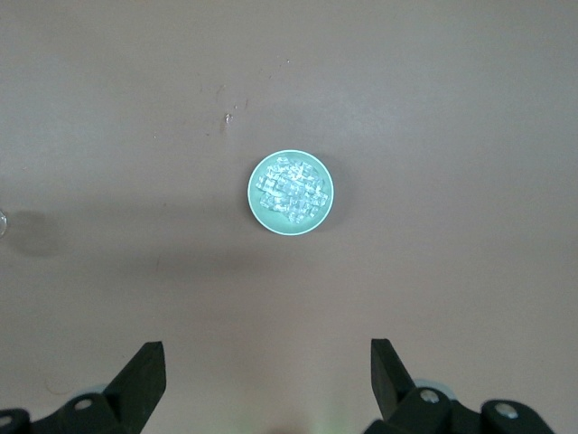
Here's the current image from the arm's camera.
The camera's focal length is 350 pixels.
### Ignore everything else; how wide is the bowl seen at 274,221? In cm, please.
roughly 13.8 cm

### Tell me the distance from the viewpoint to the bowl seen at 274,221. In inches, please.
Approximately 22.9 in.

